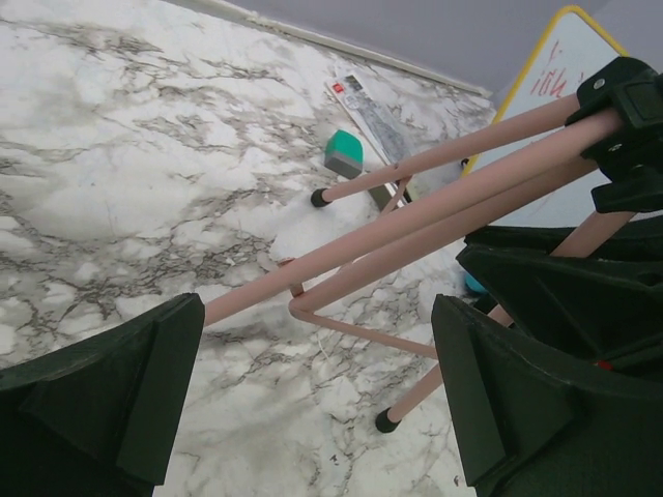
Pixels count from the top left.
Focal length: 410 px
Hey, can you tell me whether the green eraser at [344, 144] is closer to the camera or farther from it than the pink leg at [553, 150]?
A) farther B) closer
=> A) farther
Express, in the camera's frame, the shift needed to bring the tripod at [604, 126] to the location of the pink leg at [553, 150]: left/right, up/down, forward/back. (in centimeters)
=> 1.7 cm left; 0.8 cm down; 0.5 cm forward
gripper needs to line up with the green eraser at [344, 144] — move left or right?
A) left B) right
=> B) right
